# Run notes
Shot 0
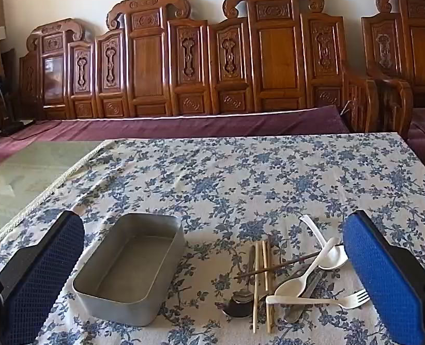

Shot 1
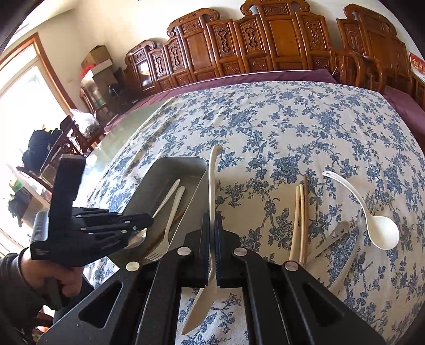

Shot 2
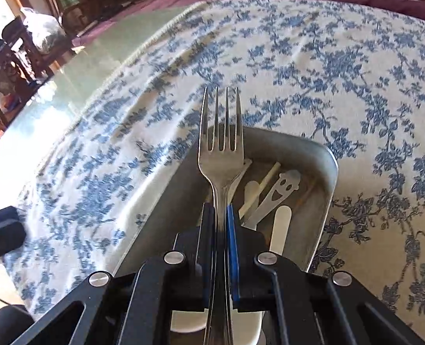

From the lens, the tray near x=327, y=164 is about seventeen centimetres away.
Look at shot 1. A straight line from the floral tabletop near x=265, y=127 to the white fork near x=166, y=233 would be thirty centimetres long.
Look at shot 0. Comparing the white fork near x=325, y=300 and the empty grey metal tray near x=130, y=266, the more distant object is the empty grey metal tray.
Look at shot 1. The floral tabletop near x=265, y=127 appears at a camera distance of thirty-five centimetres.
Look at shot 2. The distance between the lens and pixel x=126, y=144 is thirty-one centimetres.
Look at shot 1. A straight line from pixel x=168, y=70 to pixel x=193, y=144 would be one hundred thirty-nine centimetres long.
